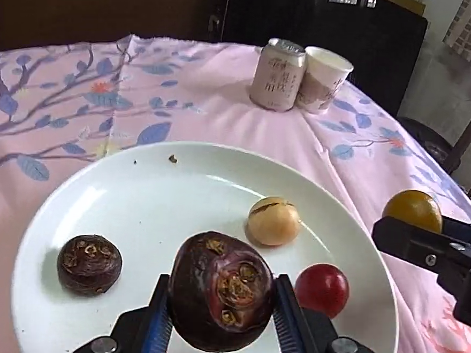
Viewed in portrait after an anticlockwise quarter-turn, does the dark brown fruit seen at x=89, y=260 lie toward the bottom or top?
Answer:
Bottom.
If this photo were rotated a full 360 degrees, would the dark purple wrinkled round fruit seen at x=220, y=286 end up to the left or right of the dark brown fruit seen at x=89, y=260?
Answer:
Right.
